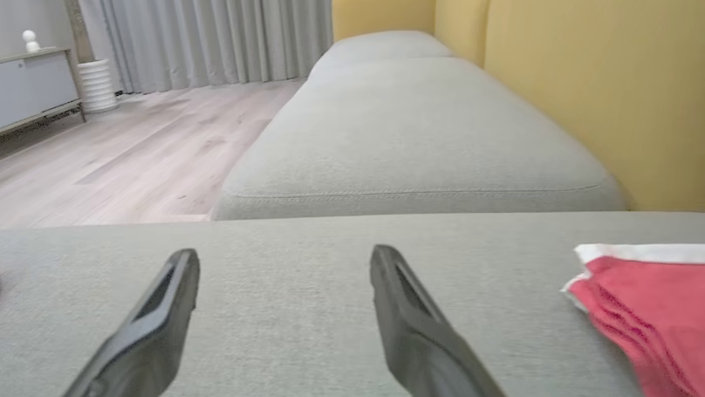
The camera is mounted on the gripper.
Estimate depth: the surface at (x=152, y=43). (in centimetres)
355.6
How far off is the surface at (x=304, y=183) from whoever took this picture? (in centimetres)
60.7
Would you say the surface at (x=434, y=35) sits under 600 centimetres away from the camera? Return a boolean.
True
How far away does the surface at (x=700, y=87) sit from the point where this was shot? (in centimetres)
52.2
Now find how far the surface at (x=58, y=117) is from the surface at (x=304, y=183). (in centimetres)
317.0
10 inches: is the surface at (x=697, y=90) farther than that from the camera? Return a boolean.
True
